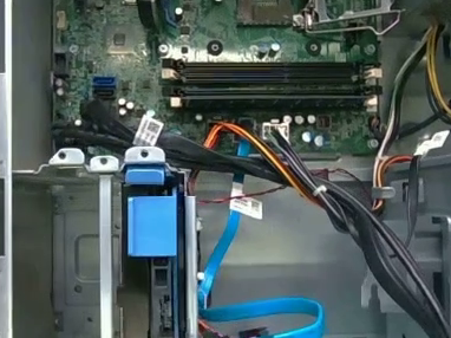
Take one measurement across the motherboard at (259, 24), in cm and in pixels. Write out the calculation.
Physical size: about 23.9 cm
Endpoints: (55, 21), (380, 26)
Apparent size = sqrt((380 - 55)^2 + (26 - 21)^2) = 325 px
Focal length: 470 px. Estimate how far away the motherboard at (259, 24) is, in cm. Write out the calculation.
Distance from the camera = focal length * physical size / apparent size = 470 * 23.9 / 325 = 34.6 cm
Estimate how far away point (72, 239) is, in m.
0.356
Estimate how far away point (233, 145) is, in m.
0.320
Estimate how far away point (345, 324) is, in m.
0.364
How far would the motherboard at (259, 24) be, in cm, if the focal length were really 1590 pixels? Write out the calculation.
Distance from the camera = focal length * physical size / apparent size = 1590 * 23.9 / 325 = 116.9 cm
